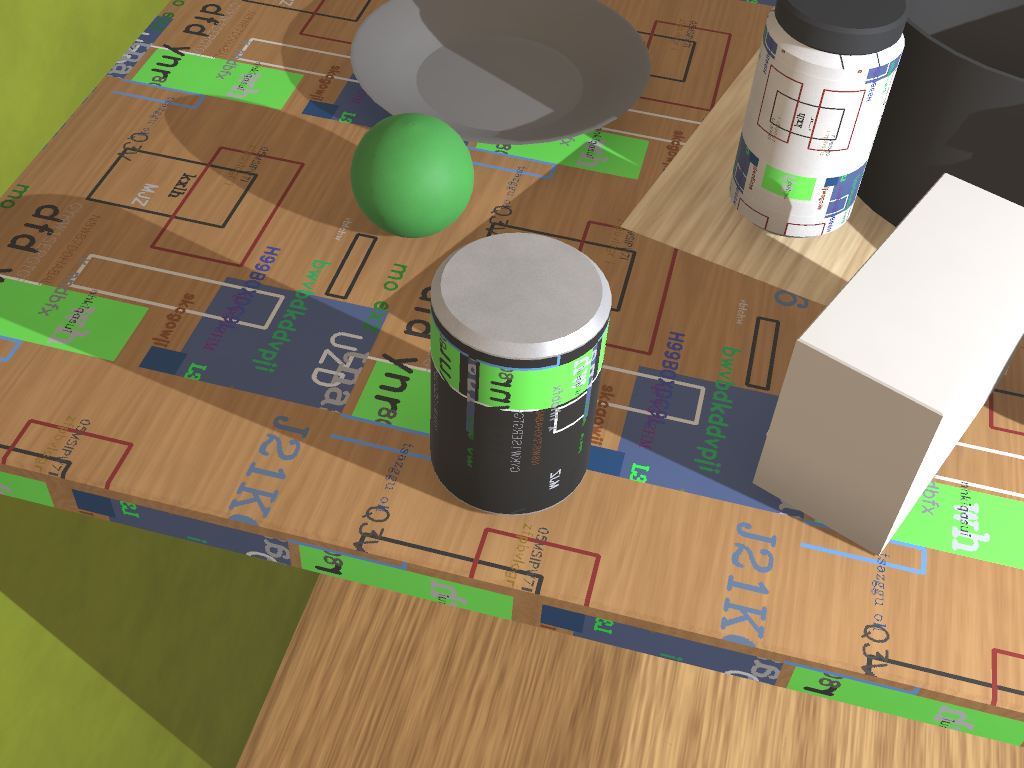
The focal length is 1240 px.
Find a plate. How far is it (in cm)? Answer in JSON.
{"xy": [502, 65], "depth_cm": 80.1}
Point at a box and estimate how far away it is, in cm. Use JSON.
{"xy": [899, 364], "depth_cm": 50.4}
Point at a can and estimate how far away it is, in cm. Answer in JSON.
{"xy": [515, 370], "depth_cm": 48.9}
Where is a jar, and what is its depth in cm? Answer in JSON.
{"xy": [815, 111], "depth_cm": 63.6}
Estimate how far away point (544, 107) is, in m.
0.772
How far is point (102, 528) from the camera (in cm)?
91.7
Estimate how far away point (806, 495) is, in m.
0.563
